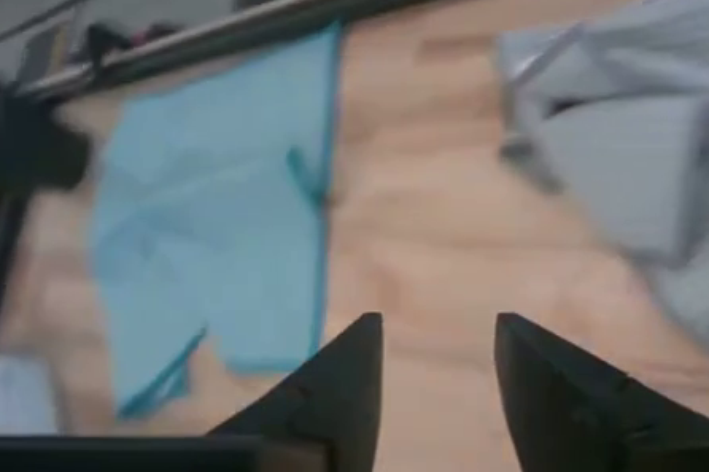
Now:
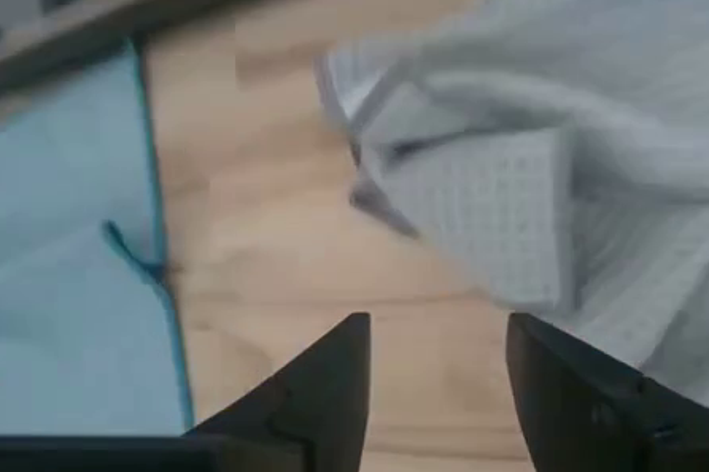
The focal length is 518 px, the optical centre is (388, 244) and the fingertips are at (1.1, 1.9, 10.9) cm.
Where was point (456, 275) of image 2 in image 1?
[578, 222]
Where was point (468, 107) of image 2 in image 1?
[620, 78]
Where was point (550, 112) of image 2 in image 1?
[690, 86]
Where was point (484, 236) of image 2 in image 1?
[615, 180]
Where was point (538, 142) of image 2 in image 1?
[677, 109]
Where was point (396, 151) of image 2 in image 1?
[554, 105]
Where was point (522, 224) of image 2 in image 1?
[649, 174]
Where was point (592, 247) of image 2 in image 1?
out of view
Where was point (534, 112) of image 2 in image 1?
[676, 86]
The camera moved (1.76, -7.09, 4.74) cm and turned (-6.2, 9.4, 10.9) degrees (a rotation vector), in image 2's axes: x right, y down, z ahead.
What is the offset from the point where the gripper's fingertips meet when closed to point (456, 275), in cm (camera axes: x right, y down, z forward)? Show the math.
In image 1: (578, 222)
Lens distortion: small
With the camera's turn undone = (578, 222) rotated by (6.2, -9.4, -10.9) degrees = (476, 141)
Parallax in y = 141 - 275 = -134 px
Pixels from centre = 141 - 244 = -103 px
Depth = (focal length * move down - pixels from centre * move ahead) / parallax = (518 * (-7.09) - (-103) * 4.74) / (-134) = (-3672.62 - (-488.22)) / (-134) = -3184.4 / (-134) = 23.8 cm
Right of the camera = (x - centre x) * depth / focal length = (456 - 388) * 23.8 / 518 = 3.1 cm
Down from the camera = (y - centre y) * depth / focal length = (275 - 244) * 23.8 / 518 = 1.4 cm
From the fingertips = (right, down, depth) - fingertips = (3.1, 1.4, 23.8) - (1.1, 1.9, 10.9) = (2.0, -0.5, 12.9) cm
Between the fingers? no
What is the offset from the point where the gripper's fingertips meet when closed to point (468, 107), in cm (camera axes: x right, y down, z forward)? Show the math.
In image 1: (620, 78)
Lens distortion: small
With the camera's turn undone = (620, 78) rotated by (6.2, -9.4, -10.9) degrees = (493, -9)
Parallax in y = -9 - 107 = -116 px
Pixels from centre = -9 - 244 = -253 px
Depth = (focal length * move down - pixels from centre * move ahead) / parallax = (518 * (-7.09) - (-253) * 4.74) / (-116) = (-3672.62 - (-1199.22)) / (-116) = -2473.4 / (-116) = 21.3 cm
Right of the camera = (x - centre x) * depth / focal length = (468 - 388) * 21.3 / 518 = 3.3 cm
Down from the camera = (y - centre y) * depth / focal length = (107 - 244) * 21.3 / 518 = -5.6 cm
From the fingertips = (right, down, depth) - fingertips = (3.3, -5.6, 21.3) - (1.1, 1.9, 10.9) = (2.2, -7.5, 10.4) cm
Between the fingers? no
